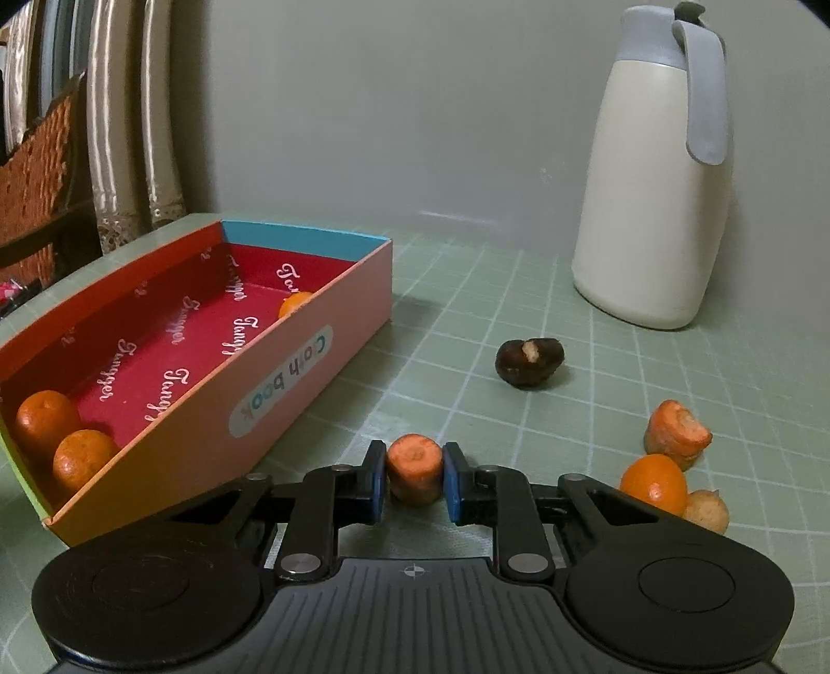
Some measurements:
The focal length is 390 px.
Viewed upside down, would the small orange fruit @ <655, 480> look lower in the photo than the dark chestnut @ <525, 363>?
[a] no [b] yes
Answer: [a]
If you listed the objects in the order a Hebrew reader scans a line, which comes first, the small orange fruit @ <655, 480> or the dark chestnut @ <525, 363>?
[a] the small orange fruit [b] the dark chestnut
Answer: [a]
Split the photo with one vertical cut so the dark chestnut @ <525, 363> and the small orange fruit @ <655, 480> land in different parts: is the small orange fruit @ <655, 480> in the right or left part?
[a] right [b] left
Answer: [a]
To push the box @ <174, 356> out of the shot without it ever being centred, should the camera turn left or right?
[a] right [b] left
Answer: [a]
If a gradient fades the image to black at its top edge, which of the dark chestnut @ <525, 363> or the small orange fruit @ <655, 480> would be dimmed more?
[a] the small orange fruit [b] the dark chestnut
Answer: [b]
